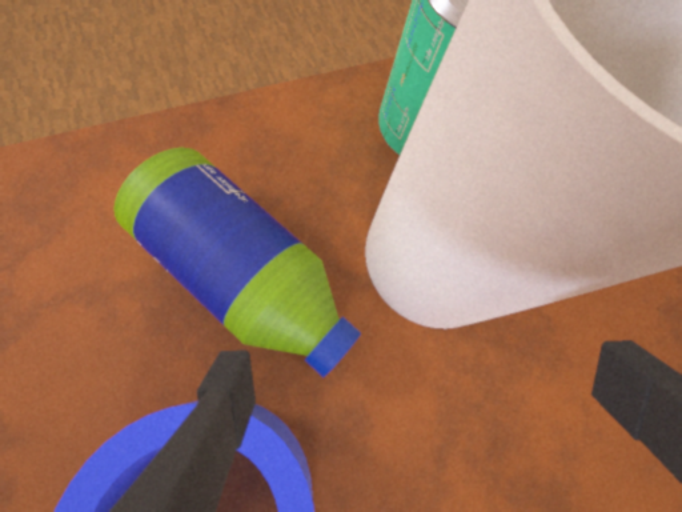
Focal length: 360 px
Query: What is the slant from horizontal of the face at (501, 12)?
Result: 90 degrees.
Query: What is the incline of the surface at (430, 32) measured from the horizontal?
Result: 90 degrees.
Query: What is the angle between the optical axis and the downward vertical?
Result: 20 degrees.
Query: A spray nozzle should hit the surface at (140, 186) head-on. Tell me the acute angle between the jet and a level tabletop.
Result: 72 degrees.
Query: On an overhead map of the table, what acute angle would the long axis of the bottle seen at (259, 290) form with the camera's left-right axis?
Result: 41 degrees.
